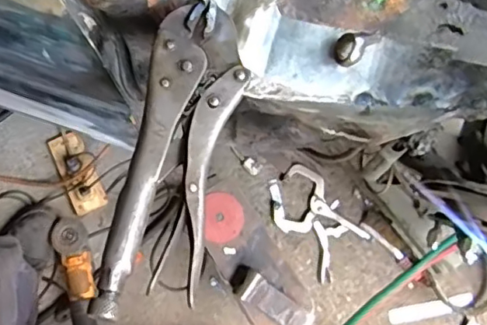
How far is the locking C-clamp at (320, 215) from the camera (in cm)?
135.1
